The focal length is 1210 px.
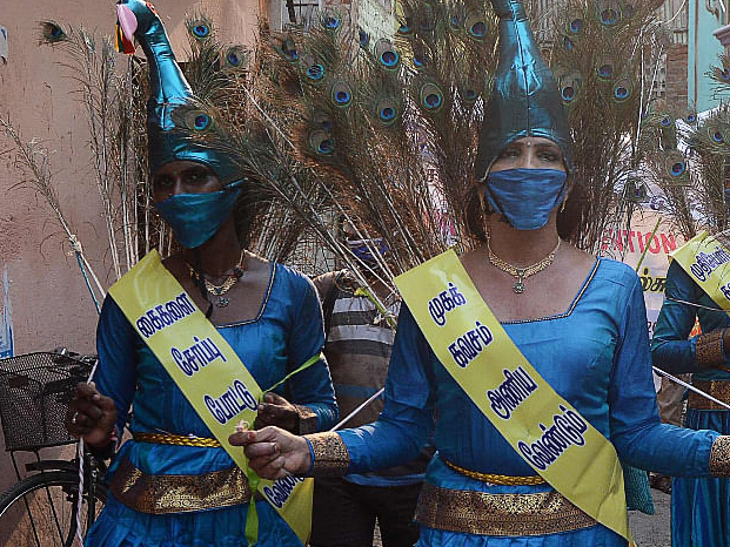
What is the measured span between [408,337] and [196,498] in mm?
799

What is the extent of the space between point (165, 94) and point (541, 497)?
1.60 metres

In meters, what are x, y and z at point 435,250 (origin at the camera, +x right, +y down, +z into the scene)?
(0.19, -0.06, 3.31)

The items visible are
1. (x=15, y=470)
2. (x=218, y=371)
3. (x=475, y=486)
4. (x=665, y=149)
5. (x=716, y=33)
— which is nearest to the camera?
(x=475, y=486)

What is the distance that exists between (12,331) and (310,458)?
2.69 metres

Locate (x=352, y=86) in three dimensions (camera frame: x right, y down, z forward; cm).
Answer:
(-3, -48, 312)

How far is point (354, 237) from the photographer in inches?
143

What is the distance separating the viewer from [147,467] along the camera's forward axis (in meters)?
3.35

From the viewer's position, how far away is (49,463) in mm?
5039

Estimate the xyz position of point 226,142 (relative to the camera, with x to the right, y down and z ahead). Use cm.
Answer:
(-37, -36, 336)

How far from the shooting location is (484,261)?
294 centimetres

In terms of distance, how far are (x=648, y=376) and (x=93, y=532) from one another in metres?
1.61

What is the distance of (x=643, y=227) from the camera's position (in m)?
5.73

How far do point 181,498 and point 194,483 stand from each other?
5 cm

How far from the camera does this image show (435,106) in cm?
302

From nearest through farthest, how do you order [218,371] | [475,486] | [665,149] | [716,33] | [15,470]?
[475,486] < [218,371] < [665,149] < [15,470] < [716,33]

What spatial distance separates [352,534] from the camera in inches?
167

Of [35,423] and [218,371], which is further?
[35,423]

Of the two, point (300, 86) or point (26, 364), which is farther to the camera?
point (26, 364)

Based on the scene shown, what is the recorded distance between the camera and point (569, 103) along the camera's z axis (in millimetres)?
2941

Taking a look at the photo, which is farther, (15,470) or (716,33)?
(716,33)

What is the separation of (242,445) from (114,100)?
1644mm

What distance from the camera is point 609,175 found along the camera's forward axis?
10.5 feet
